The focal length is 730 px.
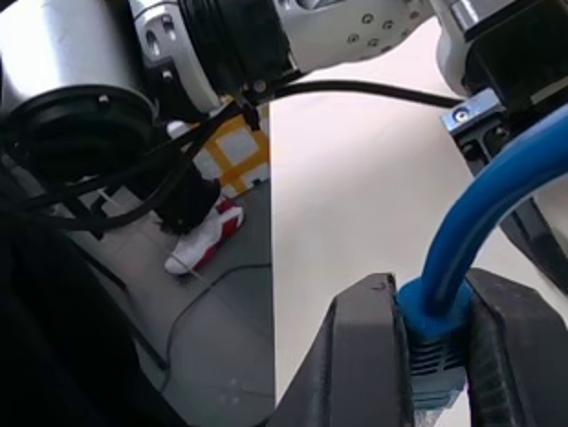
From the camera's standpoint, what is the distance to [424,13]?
340 mm

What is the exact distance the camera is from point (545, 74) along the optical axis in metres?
0.268

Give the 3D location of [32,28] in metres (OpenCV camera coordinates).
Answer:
(-0.107, -0.079, 0.322)

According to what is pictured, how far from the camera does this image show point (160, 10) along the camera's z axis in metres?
0.334

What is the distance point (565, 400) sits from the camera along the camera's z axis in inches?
2.58

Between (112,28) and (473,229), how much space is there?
292mm

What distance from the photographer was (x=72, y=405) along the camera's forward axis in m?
0.880

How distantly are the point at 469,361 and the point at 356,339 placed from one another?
1.7 cm

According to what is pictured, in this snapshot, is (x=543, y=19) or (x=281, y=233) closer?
(x=543, y=19)

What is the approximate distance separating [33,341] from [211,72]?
606 mm

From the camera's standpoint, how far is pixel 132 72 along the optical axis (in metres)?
0.334

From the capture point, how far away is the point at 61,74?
31.3 cm

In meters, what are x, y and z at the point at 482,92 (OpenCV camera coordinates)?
(0.081, -0.050, 0.291)

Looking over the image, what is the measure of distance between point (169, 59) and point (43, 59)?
0.179 feet

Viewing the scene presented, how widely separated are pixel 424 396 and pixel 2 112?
0.273 m

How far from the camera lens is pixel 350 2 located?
32.7cm

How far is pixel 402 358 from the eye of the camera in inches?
2.90

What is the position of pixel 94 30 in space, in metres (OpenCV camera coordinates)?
(-0.083, -0.080, 0.328)

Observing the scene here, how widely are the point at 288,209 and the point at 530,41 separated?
232 mm

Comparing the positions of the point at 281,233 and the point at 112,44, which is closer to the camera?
the point at 112,44
